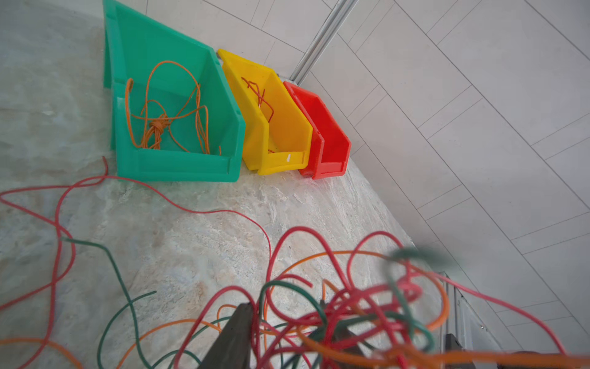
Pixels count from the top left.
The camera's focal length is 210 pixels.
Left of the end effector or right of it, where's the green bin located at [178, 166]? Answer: left
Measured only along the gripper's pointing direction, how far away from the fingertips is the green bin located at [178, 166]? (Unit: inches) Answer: 5.3 in
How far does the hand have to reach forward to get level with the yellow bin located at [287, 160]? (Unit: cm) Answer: 25.6 cm
